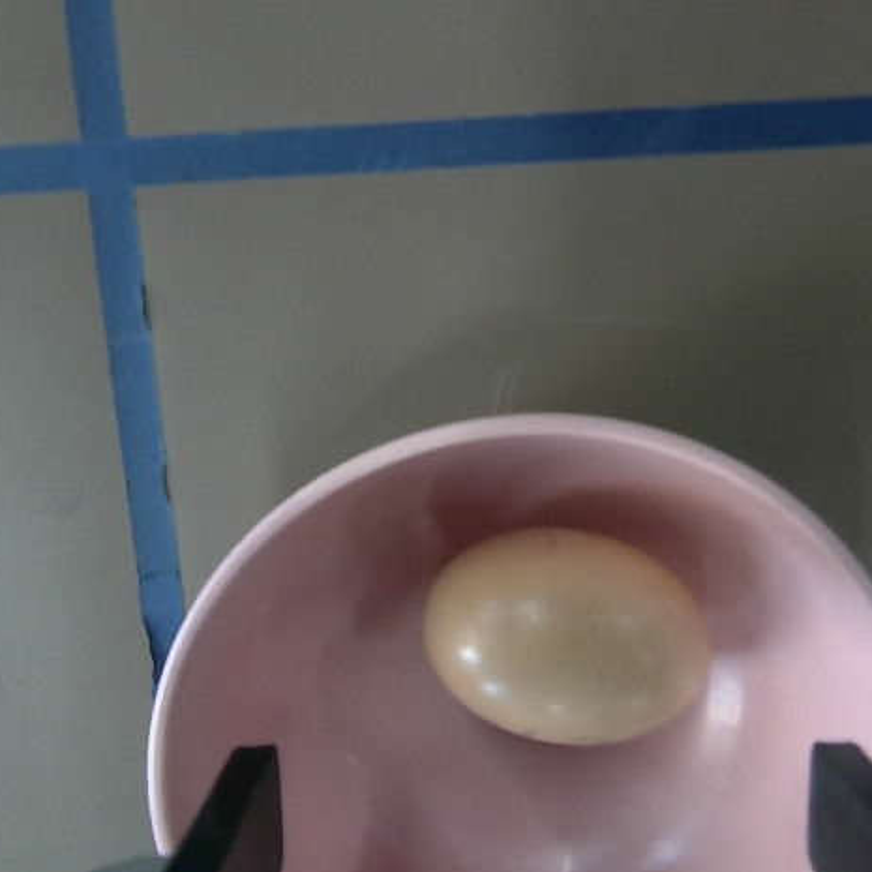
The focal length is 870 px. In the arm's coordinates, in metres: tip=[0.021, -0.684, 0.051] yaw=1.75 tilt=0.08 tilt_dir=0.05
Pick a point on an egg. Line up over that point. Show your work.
Egg: at (565, 632)
Going straight down, the gripper lands at: (535, 735)
Gap right in the image ≈ 0.006 m
Gap up in the image ≈ 0.021 m
Image right, in the arm's axes = (cos(yaw), sin(yaw)) = (cos(1.75), sin(1.75)) = (-0.178, 0.984)
Image up, in the arm's axes = (-sin(yaw), cos(yaw)) = (-0.984, -0.178)
Move = gap right · image right + gap up · image up = 0.006 · (-0.178, 0.984) + 0.021 · (-0.984, -0.178) = (-0.022, 0.002) m
New position = tip + move = (0.021, -0.684) + (-0.022, 0.002) = (-0.001, -0.682) m
Length of the move = √((-0.022)² + 0.002²) = 0.022 m
Lined up to begin with (within 0.02 m)? 0.022 ≥ 0.02, so no
